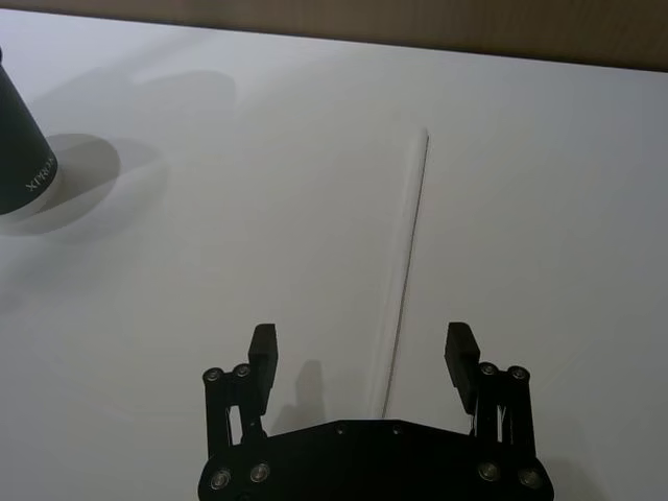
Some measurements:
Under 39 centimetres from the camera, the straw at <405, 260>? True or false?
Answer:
true
